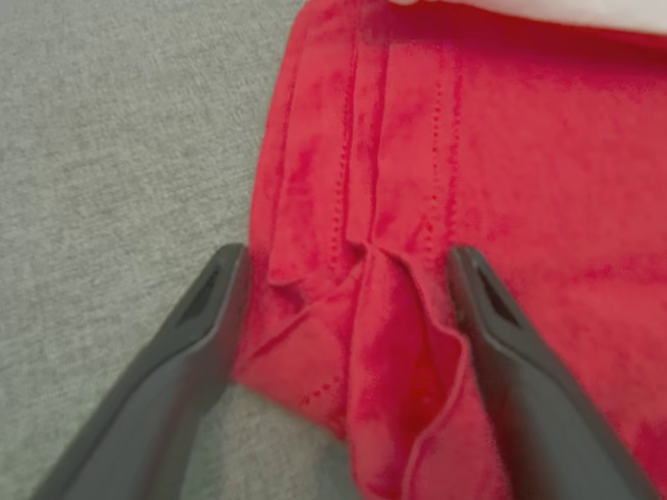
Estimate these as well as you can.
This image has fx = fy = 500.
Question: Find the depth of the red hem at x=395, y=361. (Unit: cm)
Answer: 8.7 centimeters or so.

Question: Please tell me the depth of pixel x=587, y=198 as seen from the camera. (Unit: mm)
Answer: About 104 millimeters from the camera.

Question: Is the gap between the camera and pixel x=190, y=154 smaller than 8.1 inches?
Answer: yes

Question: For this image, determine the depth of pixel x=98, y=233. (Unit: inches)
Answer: 4.0 inches.

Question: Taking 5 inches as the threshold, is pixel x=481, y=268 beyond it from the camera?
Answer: no

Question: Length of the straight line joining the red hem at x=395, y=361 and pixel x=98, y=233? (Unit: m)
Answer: Approximately 0.065 meters.

